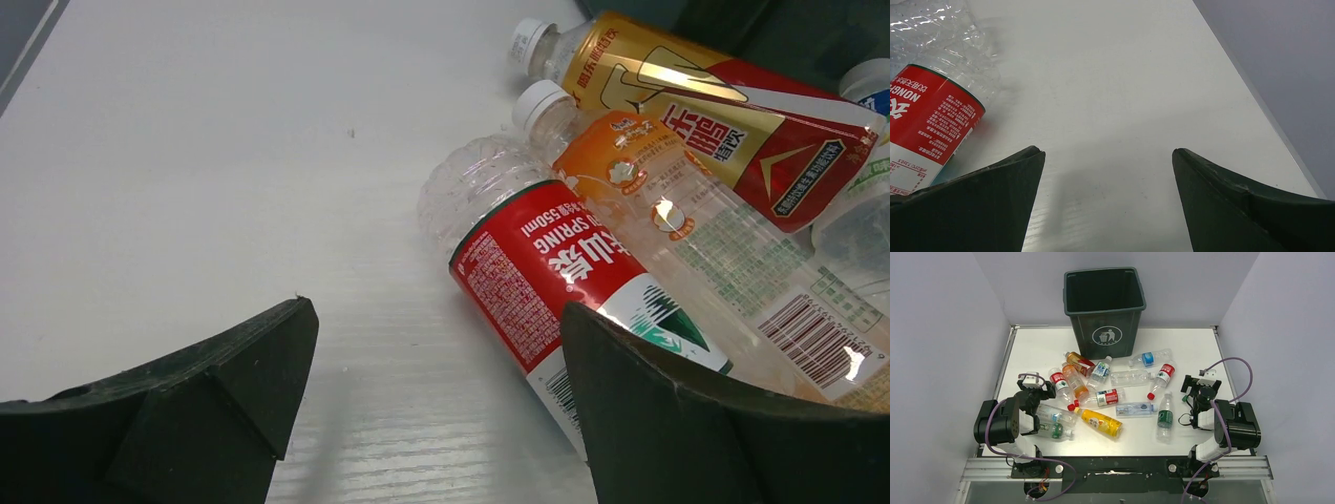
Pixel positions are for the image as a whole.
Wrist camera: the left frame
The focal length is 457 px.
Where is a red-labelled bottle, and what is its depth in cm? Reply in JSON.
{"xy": [545, 262], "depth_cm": 16.3}
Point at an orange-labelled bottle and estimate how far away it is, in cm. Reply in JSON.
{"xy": [672, 222], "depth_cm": 18.2}
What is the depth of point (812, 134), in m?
0.200
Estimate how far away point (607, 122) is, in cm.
20.3
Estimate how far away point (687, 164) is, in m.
0.189
